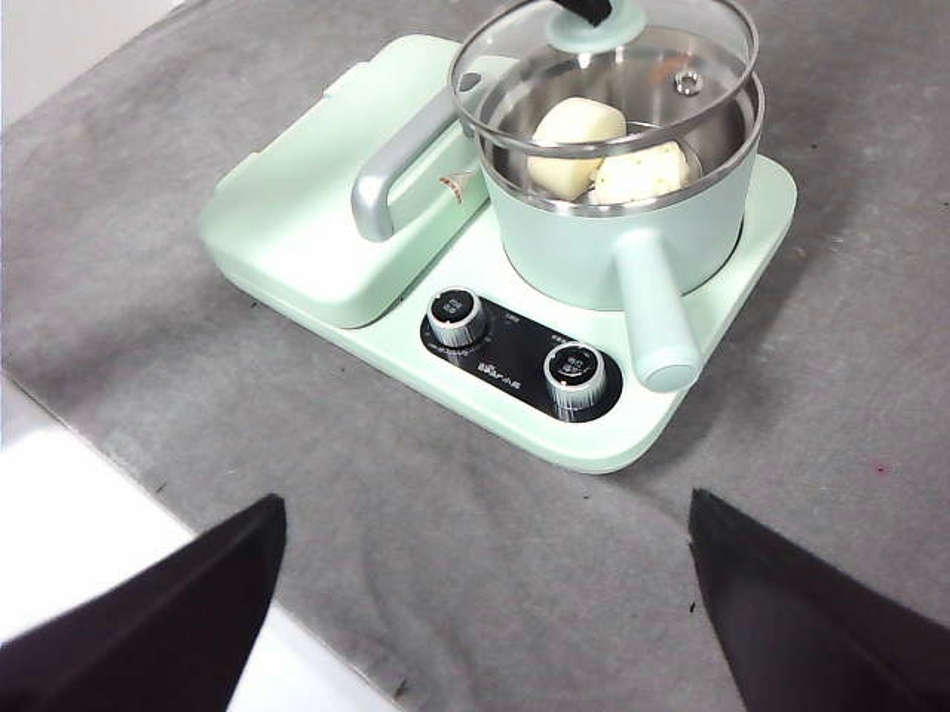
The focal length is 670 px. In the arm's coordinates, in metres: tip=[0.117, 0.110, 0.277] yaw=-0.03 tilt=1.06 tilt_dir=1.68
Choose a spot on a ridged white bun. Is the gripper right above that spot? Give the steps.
Ridged white bun: at (641, 169)
Spot straight below the gripper: below the picture
Offset right in the picture: about 0.054 m
Offset up in the picture: about 0.245 m
Picture right, in the arm's axes = (cos(yaw), sin(yaw)) = (cos(-0.03), sin(-0.03)) = (1.000, -0.030)
Picture up, in the arm's axes = (-sin(yaw), cos(yaw)) = (0.030, 1.000)
Move = offset right * picture right + offset up * picture up = 0.054 * (1.000, -0.030) + 0.245 * (0.030, 1.000) = (0.061, 0.243) m
Target = tip + move = (0.117, 0.110) + (0.061, 0.243) = (0.178, 0.353) m
Length of the move = sqrt(0.061^2 + 0.243^2) = 0.251 m
Lined up (within 0.02 m)? 0.251 >= 0.02, so no
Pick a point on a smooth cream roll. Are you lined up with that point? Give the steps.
Smooth cream roll: at (572, 132)
Spot straight below the gripper: below the picture
Offset right in the picture: about 0.020 m
Offset up in the picture: about 0.283 m
Picture right, in the arm's axes = (cos(yaw), sin(yaw)) = (cos(-0.03), sin(-0.03)) = (1.000, -0.030)
Picture up, in the arm's axes = (-sin(yaw), cos(yaw)) = (0.030, 1.000)
Move = offset right * picture right + offset up * picture up = 0.020 * (1.000, -0.030) + 0.283 * (0.030, 1.000) = (0.028, 0.282) m
Target = tip + move = (0.117, 0.110) + (0.028, 0.282) = (0.145, 0.392) m
Length of the move = sqrt(0.028^2 + 0.282^2) = 0.283 m
Lined up (within 0.02 m)? 0.283 >= 0.02, so no
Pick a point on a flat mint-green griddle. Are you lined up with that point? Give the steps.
Flat mint-green griddle: at (319, 195)
Spot straight below the gripper: below the picture
Offset right in the picture: about -0.152 m
Offset up in the picture: about 0.311 m
Picture right, in the arm's axes = (cos(yaw), sin(yaw)) = (cos(-0.03), sin(-0.03)) = (1.000, -0.030)
Picture up, in the arm's axes = (-sin(yaw), cos(yaw)) = (0.030, 1.000)
Move = offset right * picture right + offset up * picture up = -0.152 * (1.000, -0.030) + 0.311 * (0.030, 1.000) = (-0.143, 0.316) m
Target = tip + move = (0.117, 0.110) + (-0.143, 0.316) = (-0.026, 0.426) m
Length of the move = sqrt((-0.143)^2 + 0.316^2) = 0.347 m
Lined up (within 0.02 m)? 0.347 >= 0.02, so no
